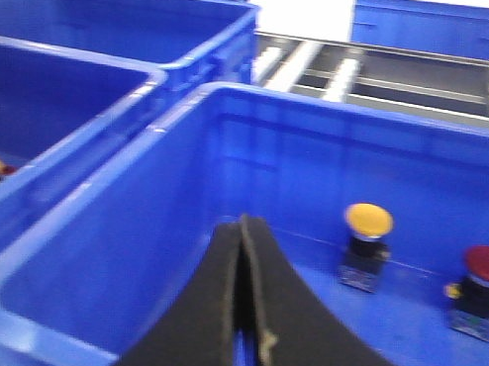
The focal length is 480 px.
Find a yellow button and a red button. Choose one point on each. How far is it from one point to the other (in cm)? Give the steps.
Yellow button: pixel (369, 220), depth ≈ 41.2 cm
Red button: pixel (488, 263), depth ≈ 37.6 cm
Gap across the image ≈ 8.5 cm
Depth gap = 41.2 - 37.6 = 3.6 cm
Straight-line distance = √(gap across the image² + depth gap²) = √(8.5² + 3.6²) = 9.2 cm
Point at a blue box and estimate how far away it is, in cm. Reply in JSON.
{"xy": [88, 279], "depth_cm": 30.7}
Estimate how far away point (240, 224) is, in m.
0.111
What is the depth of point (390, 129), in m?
0.412
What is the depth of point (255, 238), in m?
0.102
